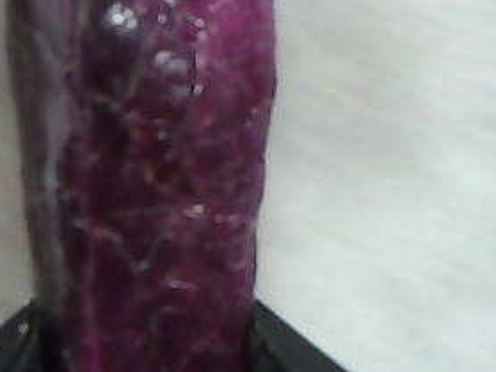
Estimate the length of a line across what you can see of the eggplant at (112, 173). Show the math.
True size ~ 3.3 cm
Edges: (24, 173), (264, 173)
Size in pixels = 264 - 24 = 240 px
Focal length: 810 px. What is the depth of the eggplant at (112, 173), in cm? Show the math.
Distance from the camera = focal length * true size / size in pixels = 810 * 3.3 / 240 = 11.1 cm
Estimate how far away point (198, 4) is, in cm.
10.2
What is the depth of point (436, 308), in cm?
16.3
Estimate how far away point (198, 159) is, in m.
0.106
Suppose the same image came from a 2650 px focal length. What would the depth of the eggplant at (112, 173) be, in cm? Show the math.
Distance from the camera = focal length * true size / size in pixels = 2650 * 3.3 / 240 = 36.4 cm
